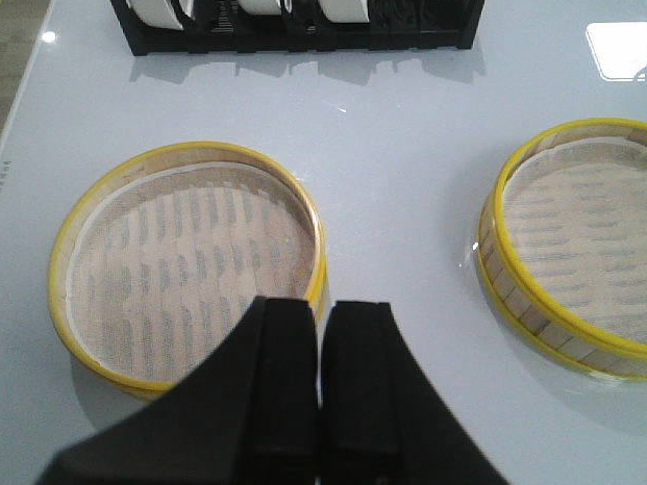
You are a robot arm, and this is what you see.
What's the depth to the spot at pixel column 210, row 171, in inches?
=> I'd estimate 19.0in.
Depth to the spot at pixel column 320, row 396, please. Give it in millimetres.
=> Maybe 87mm.
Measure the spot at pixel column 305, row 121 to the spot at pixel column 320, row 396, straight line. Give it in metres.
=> About 0.490m apart.
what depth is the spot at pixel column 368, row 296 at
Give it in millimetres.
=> 458mm.
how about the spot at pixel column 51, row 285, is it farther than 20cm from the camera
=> yes
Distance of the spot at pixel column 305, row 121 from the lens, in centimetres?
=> Its depth is about 55.0cm.
